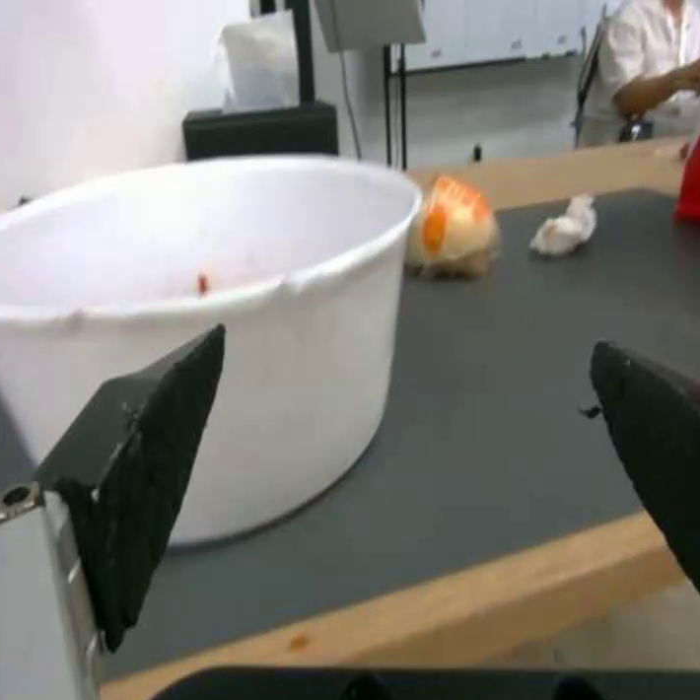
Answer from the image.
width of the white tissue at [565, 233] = 3 cm
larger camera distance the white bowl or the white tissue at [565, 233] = the white tissue
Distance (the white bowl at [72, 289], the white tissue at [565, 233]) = 39 cm
